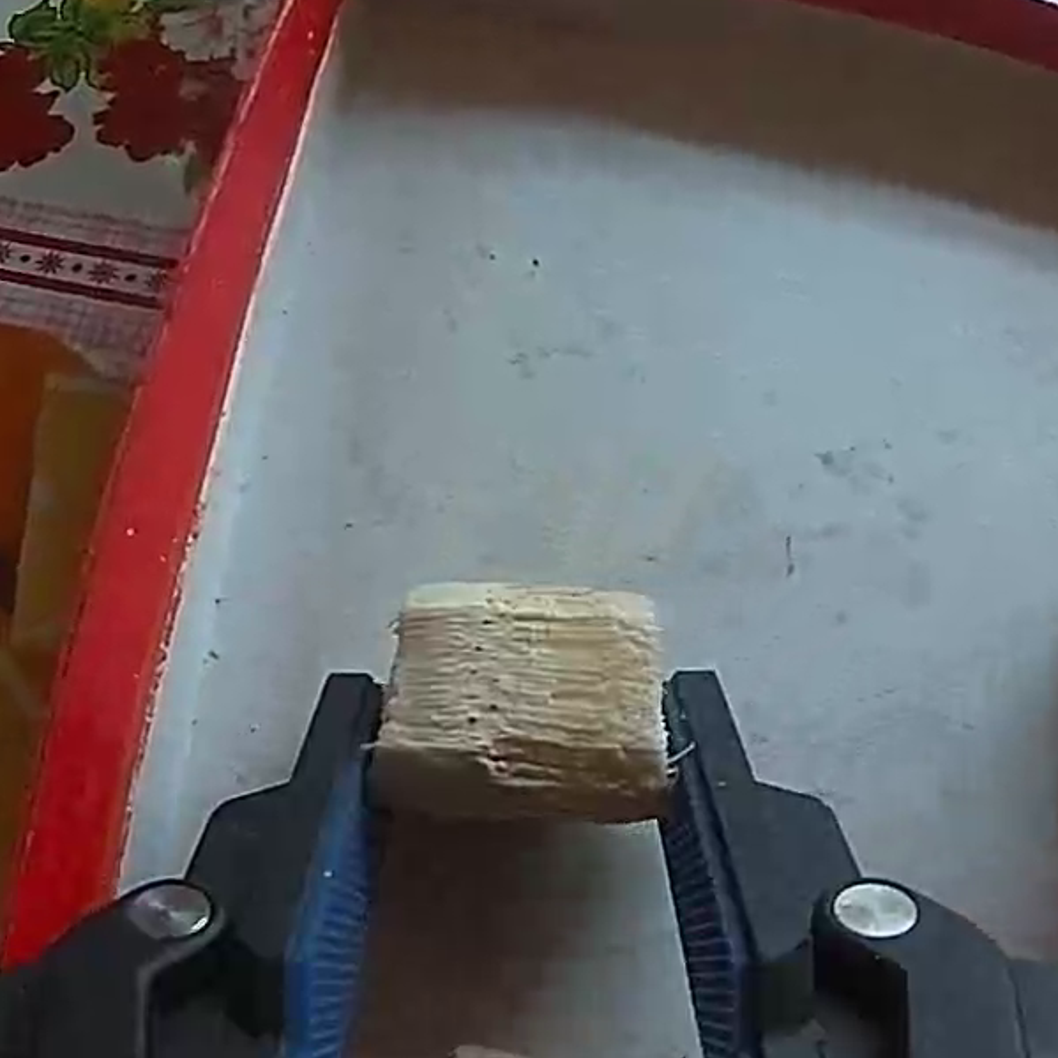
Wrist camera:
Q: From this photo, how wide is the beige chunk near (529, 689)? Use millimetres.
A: 27 millimetres
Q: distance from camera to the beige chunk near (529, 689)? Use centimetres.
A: 10.5 centimetres
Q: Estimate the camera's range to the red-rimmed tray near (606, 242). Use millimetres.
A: 171 millimetres
